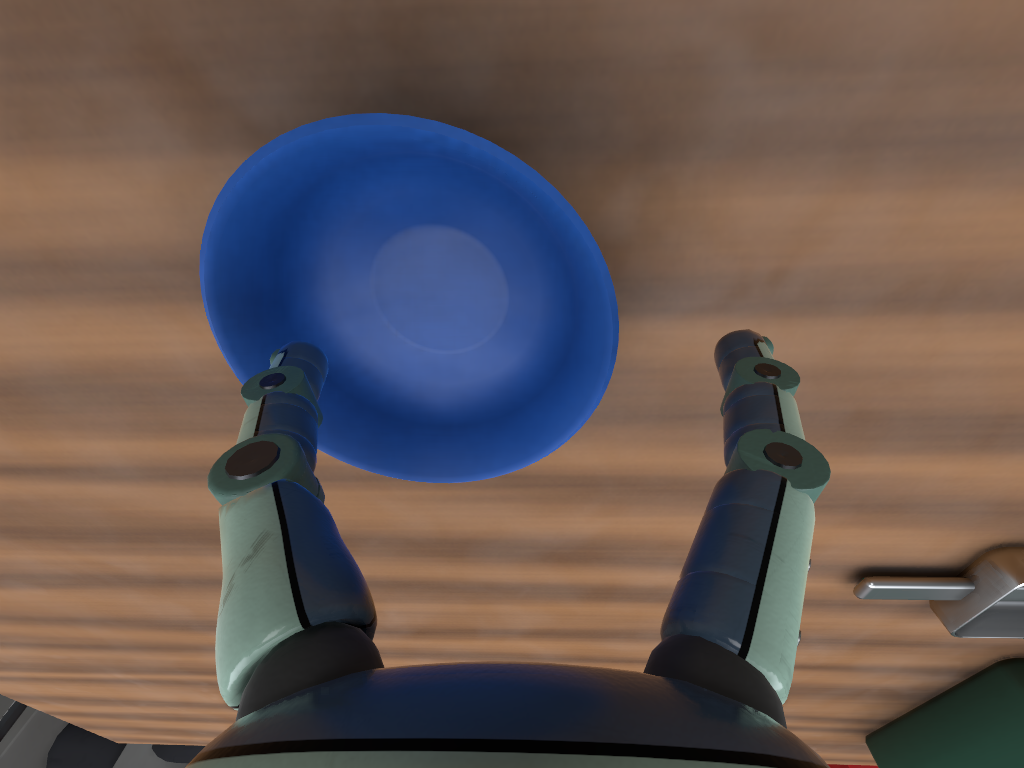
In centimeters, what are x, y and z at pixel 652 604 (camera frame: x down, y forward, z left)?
(13.1, 23.7, -8.3)

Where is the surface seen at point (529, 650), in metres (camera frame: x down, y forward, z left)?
(0.189, 0.284, -0.012)

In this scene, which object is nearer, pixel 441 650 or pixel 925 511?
pixel 925 511

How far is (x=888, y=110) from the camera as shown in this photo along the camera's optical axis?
0.092 metres

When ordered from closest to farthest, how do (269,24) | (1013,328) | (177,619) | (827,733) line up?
1. (269,24)
2. (1013,328)
3. (177,619)
4. (827,733)

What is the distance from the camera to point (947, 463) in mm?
160

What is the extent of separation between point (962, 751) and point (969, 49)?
17.90 inches

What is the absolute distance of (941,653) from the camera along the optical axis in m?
0.266

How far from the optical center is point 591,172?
0.101m

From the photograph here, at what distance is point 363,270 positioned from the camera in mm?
111

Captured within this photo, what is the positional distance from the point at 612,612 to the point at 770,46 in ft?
0.870

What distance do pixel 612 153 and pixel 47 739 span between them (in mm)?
3282

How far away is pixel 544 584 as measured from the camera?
0.745 ft

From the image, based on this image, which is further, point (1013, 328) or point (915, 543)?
point (915, 543)

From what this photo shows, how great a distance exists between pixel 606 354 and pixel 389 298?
0.065 m

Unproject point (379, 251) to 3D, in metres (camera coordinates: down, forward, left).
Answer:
(-0.036, 0.108, 0.036)

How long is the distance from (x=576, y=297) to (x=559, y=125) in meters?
0.041

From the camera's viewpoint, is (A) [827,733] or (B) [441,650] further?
(A) [827,733]

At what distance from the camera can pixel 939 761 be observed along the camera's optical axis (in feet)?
1.004

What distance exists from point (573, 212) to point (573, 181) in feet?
0.126

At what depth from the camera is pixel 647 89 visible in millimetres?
91

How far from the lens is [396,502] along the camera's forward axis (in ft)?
0.609

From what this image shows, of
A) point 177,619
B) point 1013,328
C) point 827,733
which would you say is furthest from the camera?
point 827,733
